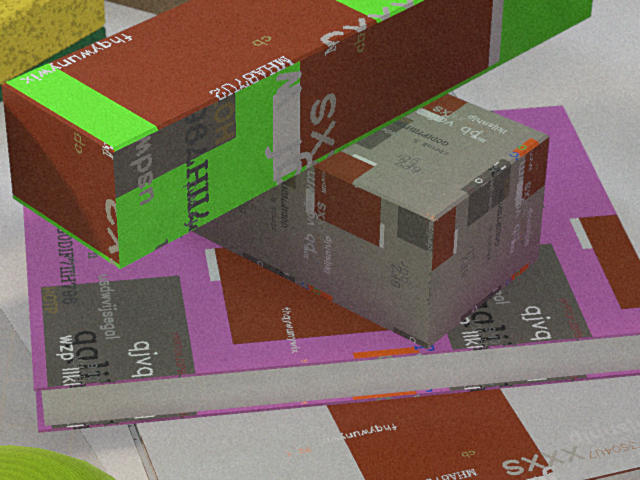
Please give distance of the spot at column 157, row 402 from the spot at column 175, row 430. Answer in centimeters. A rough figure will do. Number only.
1
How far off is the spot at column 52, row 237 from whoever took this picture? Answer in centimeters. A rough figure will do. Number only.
58
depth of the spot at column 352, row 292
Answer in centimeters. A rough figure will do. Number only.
55
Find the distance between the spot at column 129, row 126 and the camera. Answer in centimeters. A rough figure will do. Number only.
48
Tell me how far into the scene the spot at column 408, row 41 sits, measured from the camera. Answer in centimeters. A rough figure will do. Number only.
54
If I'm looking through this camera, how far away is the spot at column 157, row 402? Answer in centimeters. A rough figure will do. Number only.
54
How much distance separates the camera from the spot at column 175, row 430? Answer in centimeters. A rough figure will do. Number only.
54
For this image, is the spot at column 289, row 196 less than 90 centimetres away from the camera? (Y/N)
Y
